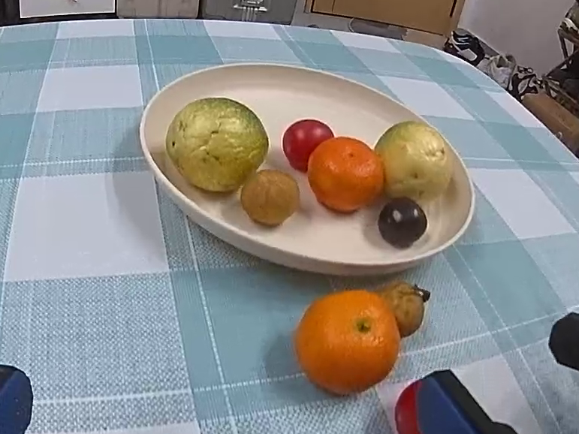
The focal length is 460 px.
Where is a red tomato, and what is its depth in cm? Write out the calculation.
Location: (300, 140)
Opposite edges: (287, 161), (319, 121)
Size in the image = sqrt((319 - 287)^2 + (161 - 121)^2) = 51 px
Physical size ≈ 3.3 cm
Distance = focal length * physical size / size in the image = 460 * 3.3 / 51 = 29.8 cm
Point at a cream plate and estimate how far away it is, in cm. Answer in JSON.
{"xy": [317, 239], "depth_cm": 26.2}
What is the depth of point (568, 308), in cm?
25.0
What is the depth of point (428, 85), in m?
0.471
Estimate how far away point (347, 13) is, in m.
2.178
